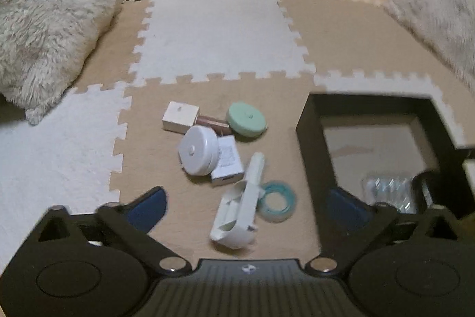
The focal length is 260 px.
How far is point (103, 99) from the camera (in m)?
0.330
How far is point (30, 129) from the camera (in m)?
0.285
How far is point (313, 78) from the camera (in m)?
0.388
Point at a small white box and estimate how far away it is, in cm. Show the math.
Pixel: (181, 115)
Endpoints: (176, 132), (183, 103)
Size in the image = sqrt((183 - 176)**2 + (132 - 103)**2) = 30 px
Physical size ~ 3.7 cm
Depth = focal length * physical size / size in the image = 260 * 3.7 / 30 = 32.1 cm
